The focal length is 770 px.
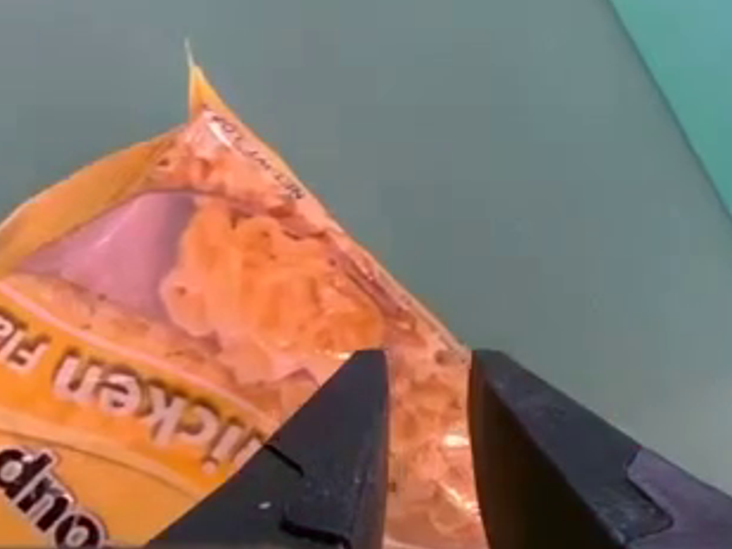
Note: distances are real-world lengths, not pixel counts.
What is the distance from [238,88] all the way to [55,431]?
0.307ft

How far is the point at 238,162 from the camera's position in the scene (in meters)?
0.145

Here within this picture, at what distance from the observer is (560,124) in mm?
199

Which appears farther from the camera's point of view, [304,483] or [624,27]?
[624,27]

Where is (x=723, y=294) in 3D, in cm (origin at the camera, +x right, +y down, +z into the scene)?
(9.2, 0.5, 19.7)

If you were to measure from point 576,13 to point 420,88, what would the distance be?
53 millimetres

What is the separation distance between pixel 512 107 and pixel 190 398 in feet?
0.380

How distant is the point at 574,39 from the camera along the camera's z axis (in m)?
0.207

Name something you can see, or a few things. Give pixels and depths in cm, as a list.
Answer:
- yellow noodle packet (140, 360): 12.5 cm

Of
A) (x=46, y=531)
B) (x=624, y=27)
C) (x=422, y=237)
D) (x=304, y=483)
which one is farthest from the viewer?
(x=624, y=27)

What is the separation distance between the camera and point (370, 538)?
2.90 inches

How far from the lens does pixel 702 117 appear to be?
0.197 m

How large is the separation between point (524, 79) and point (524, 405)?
133 mm

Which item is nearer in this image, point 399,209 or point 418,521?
point 418,521

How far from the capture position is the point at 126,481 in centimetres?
12.1

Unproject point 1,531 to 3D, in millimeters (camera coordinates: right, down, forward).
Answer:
(-54, 38, 116)

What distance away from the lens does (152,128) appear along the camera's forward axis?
0.574ft

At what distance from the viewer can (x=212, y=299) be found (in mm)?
131
